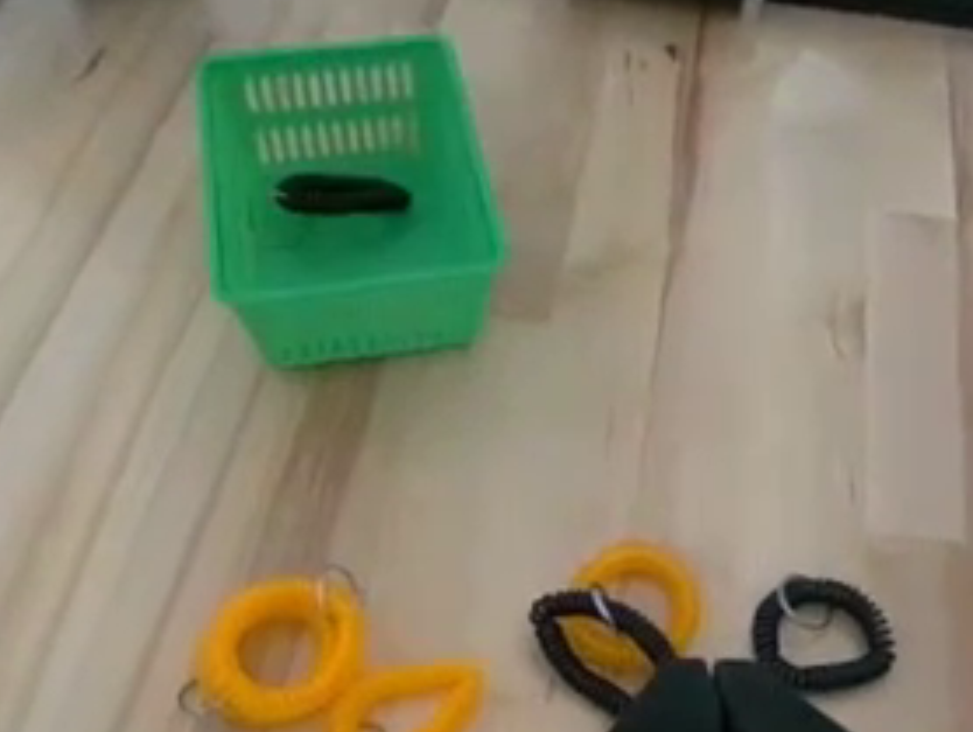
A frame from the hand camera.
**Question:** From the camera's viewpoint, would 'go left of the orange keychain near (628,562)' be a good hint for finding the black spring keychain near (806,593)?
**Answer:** No

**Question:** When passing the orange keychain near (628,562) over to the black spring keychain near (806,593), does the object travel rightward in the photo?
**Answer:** Yes

